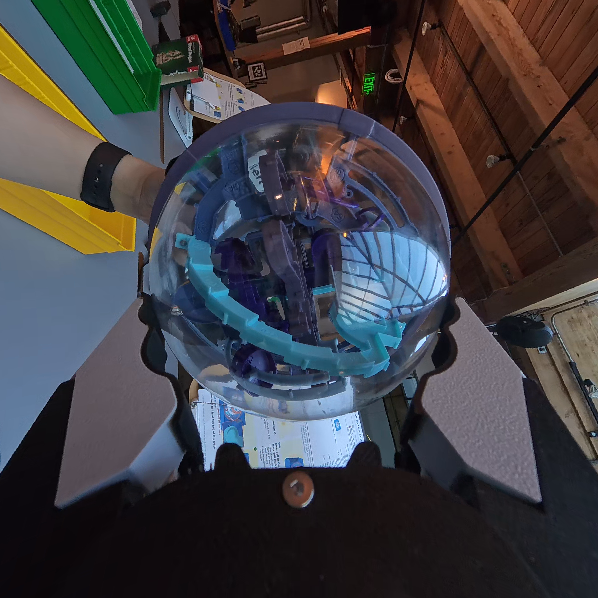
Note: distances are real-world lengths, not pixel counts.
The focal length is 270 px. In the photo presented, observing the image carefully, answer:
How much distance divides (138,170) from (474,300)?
448.1 cm

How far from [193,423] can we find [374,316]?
0.240 feet

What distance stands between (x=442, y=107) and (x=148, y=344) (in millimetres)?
4918

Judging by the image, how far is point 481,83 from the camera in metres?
2.942

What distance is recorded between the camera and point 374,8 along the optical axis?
398.0 centimetres

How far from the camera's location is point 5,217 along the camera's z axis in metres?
0.431

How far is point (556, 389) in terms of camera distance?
2542 millimetres

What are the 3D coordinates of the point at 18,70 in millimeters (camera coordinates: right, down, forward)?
(-437, -355, 428)

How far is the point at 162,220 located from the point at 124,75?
0.745m

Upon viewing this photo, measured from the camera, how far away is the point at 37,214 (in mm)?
440

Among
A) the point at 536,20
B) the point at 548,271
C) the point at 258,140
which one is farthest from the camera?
the point at 536,20

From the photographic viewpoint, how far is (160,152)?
2.889ft

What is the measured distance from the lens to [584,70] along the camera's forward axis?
6.462 feet

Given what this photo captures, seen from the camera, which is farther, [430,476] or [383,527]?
[430,476]

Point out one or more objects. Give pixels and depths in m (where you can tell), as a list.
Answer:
- black wristband [100, 180]: 0.252 m
- green bin [121, 52]
- maze ball [297, 259]: 0.108 m
- grey table [35, 311]: 0.442 m
- printed sheet [294, 439]: 0.615 m

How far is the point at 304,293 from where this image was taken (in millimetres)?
108

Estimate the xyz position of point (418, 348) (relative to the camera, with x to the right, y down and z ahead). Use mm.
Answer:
(52, 22, 116)
